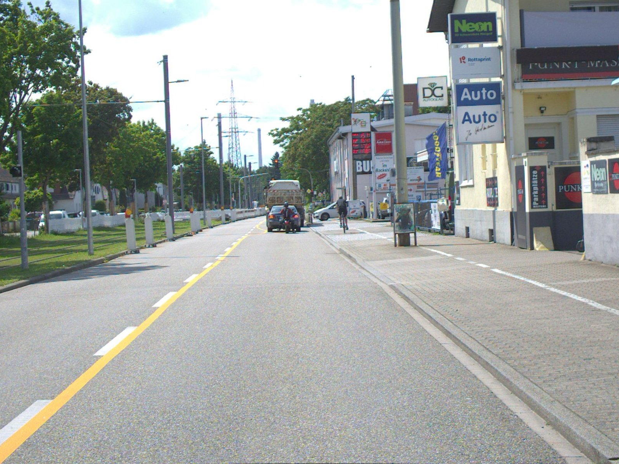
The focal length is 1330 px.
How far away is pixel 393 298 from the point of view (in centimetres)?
2049

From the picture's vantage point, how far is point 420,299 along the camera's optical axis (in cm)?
1957

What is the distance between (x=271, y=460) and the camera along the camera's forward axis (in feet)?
26.0

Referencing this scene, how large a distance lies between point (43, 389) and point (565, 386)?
422 centimetres

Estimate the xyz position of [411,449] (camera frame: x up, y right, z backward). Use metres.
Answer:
(-1.37, 0.65, -8.39)

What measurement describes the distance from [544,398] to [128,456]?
11.4 ft

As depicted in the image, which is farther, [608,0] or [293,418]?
[608,0]

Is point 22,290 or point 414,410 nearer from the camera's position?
point 414,410

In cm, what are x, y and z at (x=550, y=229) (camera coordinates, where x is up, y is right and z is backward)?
(6, 568, -3125)

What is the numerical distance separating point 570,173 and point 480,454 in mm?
23939

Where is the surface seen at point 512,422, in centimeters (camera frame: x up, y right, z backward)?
(-135, 145, -944)

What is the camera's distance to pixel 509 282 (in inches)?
841

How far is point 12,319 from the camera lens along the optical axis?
1838cm

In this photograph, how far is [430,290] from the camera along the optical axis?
20.8 m

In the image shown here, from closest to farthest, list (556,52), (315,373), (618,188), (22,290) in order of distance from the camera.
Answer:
(315,373), (618,188), (22,290), (556,52)

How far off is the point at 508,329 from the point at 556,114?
21.2 metres

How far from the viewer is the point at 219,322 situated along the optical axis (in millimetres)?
16615

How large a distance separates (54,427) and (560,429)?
349 cm

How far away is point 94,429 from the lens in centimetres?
895

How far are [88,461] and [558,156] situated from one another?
24.6 meters

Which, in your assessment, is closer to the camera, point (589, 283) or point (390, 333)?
point (390, 333)

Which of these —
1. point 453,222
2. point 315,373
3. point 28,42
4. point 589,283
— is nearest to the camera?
point 315,373

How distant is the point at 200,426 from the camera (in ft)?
29.9
